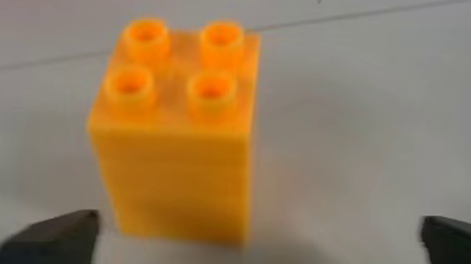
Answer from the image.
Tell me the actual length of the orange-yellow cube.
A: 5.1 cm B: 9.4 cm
A
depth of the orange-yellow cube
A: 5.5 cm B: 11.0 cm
B
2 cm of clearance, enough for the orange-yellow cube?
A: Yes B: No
B
